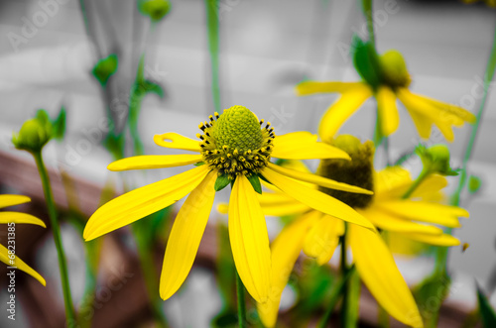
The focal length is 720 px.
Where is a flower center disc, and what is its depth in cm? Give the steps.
Location: (236, 143)
Opposite edges: (198, 134), (271, 151)
Apparent size = √((271 - 198)² + (151 - 134)²) = 75 px
Physical size ≈ 2.0 cm
Depth = focal length × physical size / apparent size = 720 × 2.0 / 75 = 19.2 cm
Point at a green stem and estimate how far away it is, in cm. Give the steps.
Location: (57, 236)
Opposite edges: (39, 153), (72, 321)
Apparent size = √((72 - 39)² + (321 - 153)²) = 171 px
Physical size ≈ 4.3 cm
Depth = focal length × physical size / apparent size = 720 × 4.3 / 171 = 18.1 cm
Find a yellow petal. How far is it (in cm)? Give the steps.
Location: (186, 236)
Opposite edges: (163, 298), (211, 171)
Apparent size = √((211 - 163)² + (298 - 171)²) = 136 px
Physical size ≈ 3.2 cm
Depth = focal length × physical size / apparent size = 720 × 3.2 / 136 = 16.9 cm
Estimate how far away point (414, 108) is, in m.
0.29
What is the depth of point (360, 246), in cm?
20.4
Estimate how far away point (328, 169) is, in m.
0.23
